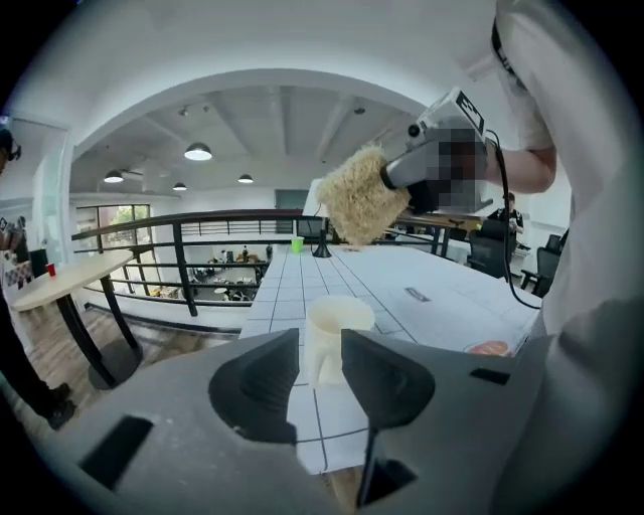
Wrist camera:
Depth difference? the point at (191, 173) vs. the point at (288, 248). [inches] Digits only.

149.8

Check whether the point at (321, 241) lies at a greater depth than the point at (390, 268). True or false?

true

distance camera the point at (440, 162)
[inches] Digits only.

4.2

